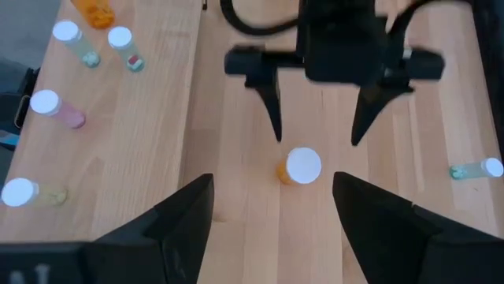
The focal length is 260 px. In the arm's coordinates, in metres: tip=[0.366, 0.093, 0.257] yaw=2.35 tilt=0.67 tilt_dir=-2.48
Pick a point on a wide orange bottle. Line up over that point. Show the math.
Wide orange bottle: at (104, 19)
Where the gripper would land: (243, 208)
Gap right in the image ≈ -0.202 m
Gap up in the image ≈ 0.250 m
Image right, in the arm's axes = (cos(yaw), sin(yaw)) = (cos(2.35), sin(2.35)) = (-0.703, 0.711)
Image up, in the arm's axes = (-sin(yaw), cos(yaw)) = (-0.711, -0.703)
Move = gap right × image right + gap up × image up = -0.202 × (-0.703, 0.711) + 0.250 × (-0.711, -0.703) = (-0.036, -0.319) m
New position = tip + move = (0.366, 0.093) + (-0.036, -0.319) = (0.330, -0.226) m
Distance to move = √((-0.036)² + (-0.319)²) = 0.321 m
Already lined up (within 0.02 m)? 0.321 ≥ 0.02, so no
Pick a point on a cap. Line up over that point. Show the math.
Cap: at (303, 158)
Where the gripper would land: (243, 208)
Gap right in the image ≈ 0.069 m
Gap up in the image ≈ 0.057 m
Image right, in the arm's axes = (cos(yaw), sin(yaw)) = (cos(2.35), sin(2.35)) = (-0.703, 0.711)
Image up, in the arm's axes = (-sin(yaw), cos(yaw)) = (-0.711, -0.703)
Move = gap right × image right + gap up × image up = 0.069 × (-0.703, 0.711) + 0.057 × (-0.711, -0.703) = (-0.089, 0.009) m
New position = tip + move = (0.366, 0.093) + (-0.089, 0.009) = (0.277, 0.102) m
Distance to move = √((-0.089)² + 0.009²) = 0.089 m
Already lined up (within 0.02 m)? 0.089 ≥ 0.02, so no
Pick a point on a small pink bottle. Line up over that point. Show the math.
Small pink bottle: at (48, 105)
Where the gripper would land: (243, 208)
Gap right in the image ≈ -0.212 m
Gap up in the image ≈ 0.098 m
Image right, in the arm's axes = (cos(yaw), sin(yaw)) = (cos(2.35), sin(2.35)) = (-0.703, 0.711)
Image up, in the arm's axes = (-sin(yaw), cos(yaw)) = (-0.711, -0.703)
Move = gap right × image right + gap up × image up = -0.212 × (-0.703, 0.711) + 0.098 × (-0.711, -0.703) = (0.079, -0.220) m
New position = tip + move = (0.366, 0.093) + (0.079, -0.220) = (0.445, -0.127) m
Distance to move = √(0.079² + (-0.220)²) = 0.234 m
Already lined up (within 0.02 m)? 0.234 ≥ 0.02, so no
